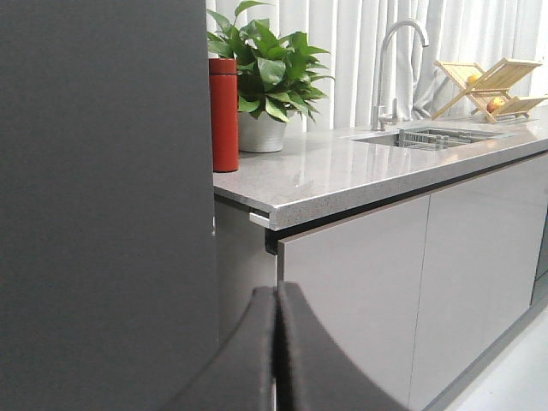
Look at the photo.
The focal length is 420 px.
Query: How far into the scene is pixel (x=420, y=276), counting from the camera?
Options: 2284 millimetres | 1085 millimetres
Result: 1085 millimetres
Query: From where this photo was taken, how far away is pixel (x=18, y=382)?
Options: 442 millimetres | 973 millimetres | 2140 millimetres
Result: 442 millimetres
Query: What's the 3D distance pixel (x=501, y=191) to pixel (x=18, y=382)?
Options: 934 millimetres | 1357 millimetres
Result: 1357 millimetres
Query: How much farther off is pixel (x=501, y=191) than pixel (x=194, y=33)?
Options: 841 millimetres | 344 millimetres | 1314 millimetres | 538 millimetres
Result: 841 millimetres
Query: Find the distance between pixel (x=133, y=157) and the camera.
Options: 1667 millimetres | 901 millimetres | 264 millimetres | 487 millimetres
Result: 487 millimetres
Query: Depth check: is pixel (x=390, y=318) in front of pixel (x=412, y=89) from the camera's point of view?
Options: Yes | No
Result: Yes
